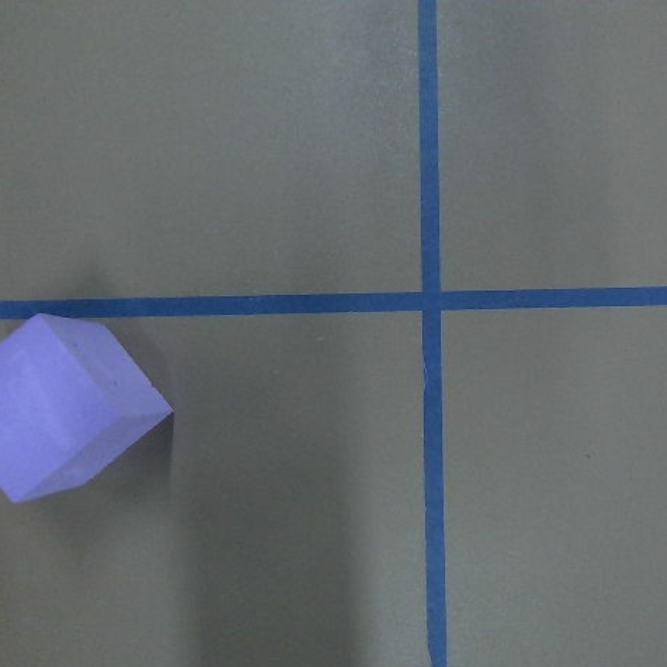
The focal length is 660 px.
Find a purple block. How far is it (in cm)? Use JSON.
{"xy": [63, 404], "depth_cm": 28.7}
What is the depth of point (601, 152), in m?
0.36
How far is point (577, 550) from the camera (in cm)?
34.8
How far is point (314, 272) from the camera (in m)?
0.35
